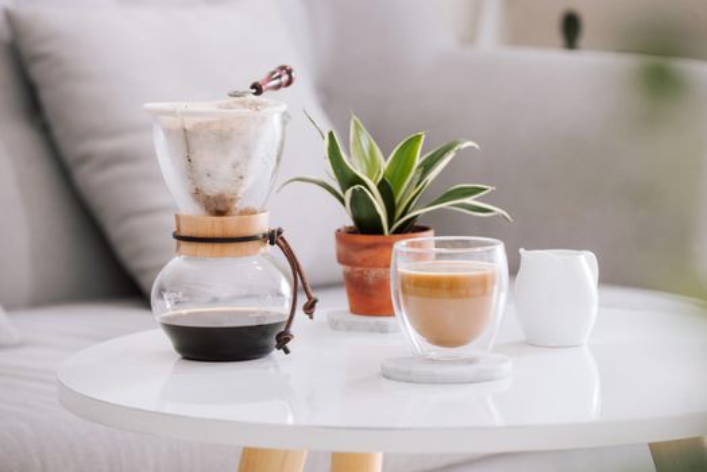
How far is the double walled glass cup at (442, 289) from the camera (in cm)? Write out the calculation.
Edges: (449, 236), (449, 357)
Actual size ≈ 8.8 cm
Size in pixels = 357 − 236 = 121 px
Focal length ≈ 1940 px
Distance = focal length × actual size / size in pixels = 1940 × 8.8 / 121 = 141.1 cm
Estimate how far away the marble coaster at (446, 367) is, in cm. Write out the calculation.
Edges: (381, 370), (510, 368)
Actual size ≈ 9.3 cm
Size in pixels = √((510 − 381)² + (370 − 368)²) = 129 px
Distance = focal length × actual size / size in pixels = 1940 × 9.3 / 129 = 139.9 cm
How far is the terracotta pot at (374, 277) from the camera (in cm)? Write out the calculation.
Edges: (335, 234), (433, 234)
Actual size ≈ 8.1 cm
Size in pixels = 433 − 335 = 98 px
Distance = focal length × actual size / size in pixels = 1940 × 8.1 / 98 = 160.3 cm
